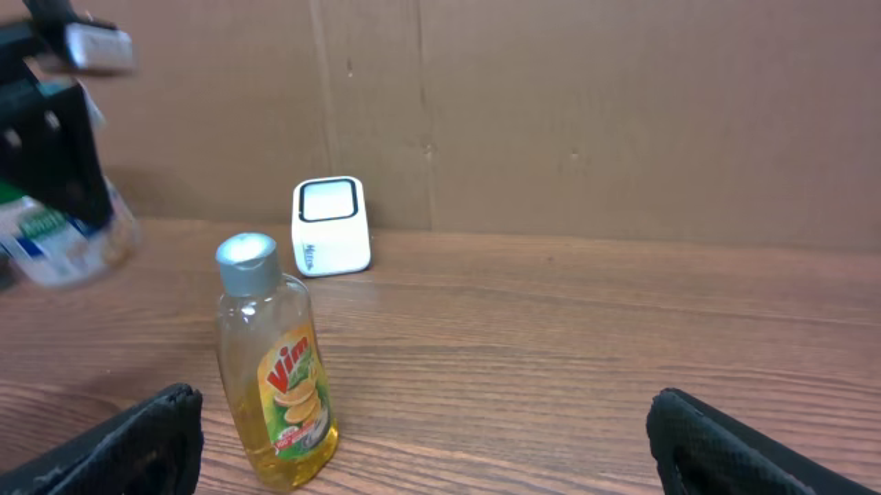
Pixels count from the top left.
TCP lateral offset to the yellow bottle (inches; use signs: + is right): -3.7
